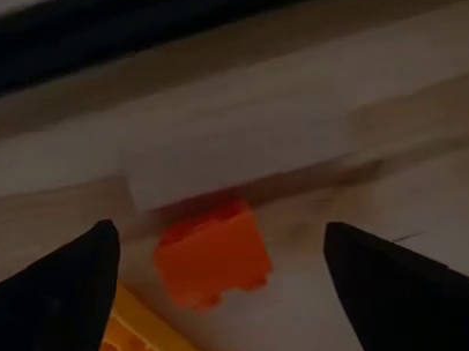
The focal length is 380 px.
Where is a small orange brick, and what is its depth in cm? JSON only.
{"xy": [214, 255], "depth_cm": 11.0}
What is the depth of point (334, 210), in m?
0.137
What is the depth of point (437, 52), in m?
0.131
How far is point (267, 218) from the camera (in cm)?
13.8
